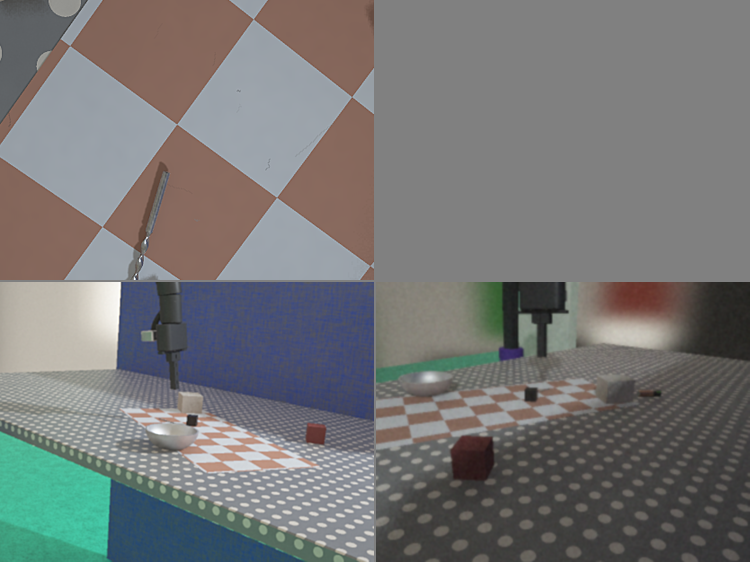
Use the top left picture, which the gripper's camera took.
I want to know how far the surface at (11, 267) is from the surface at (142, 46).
10.5cm

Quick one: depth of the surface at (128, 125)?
18.0cm

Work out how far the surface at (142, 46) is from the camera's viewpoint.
17.9cm

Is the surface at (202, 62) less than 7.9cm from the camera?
no

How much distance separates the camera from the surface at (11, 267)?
17.9cm

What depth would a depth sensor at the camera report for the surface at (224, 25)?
18.2cm

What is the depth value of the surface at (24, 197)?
17.8cm

